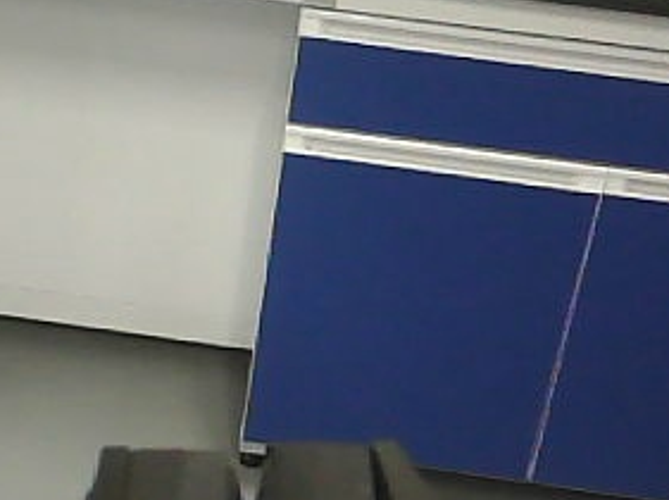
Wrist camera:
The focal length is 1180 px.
Q1. Quick one: depth of the point at (122, 282)?
A1. 1.90m

Q2. depth from camera for the point at (444, 244)
A2. 1.48m

Q3. What's the depth to the point at (139, 432)?
A3. 1.74m

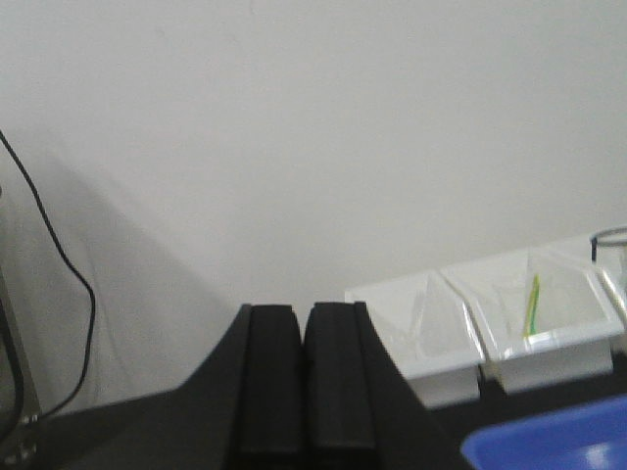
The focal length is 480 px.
Q4. Quick one: depth of the point at (374, 370)?
A4. 0.09m

Q5. depth from camera for the point at (92, 297)
A5. 0.90m

Q6. What's the depth to the point at (209, 452)?
A6. 0.07m

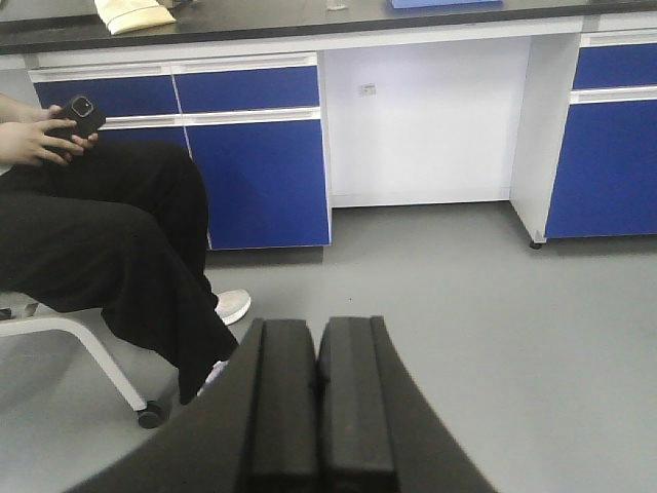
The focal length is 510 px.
Q7. Quick one: depth of the point at (339, 21)?
A7. 1.27m

Q8. depth from camera for the point at (247, 37)
A8. 1.28m

Q9. What's the depth to the point at (524, 250)?
A9. 1.64m

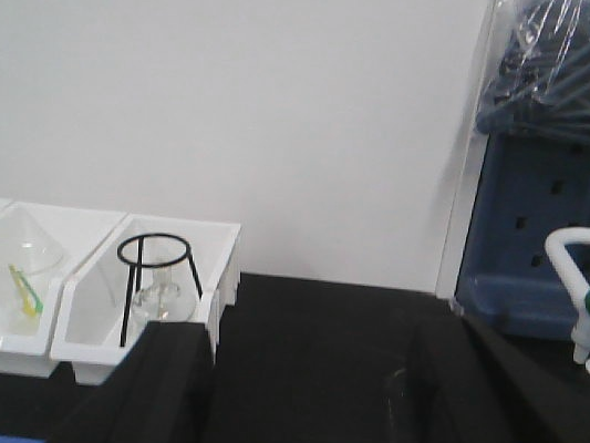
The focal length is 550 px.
Q10. Quick one: depth of the point at (70, 405)?
A10. 0.58m

Q11. depth from camera for the point at (304, 4)
A11. 0.67m

Q12. What's the depth to the point at (236, 143)?
A12. 0.75m

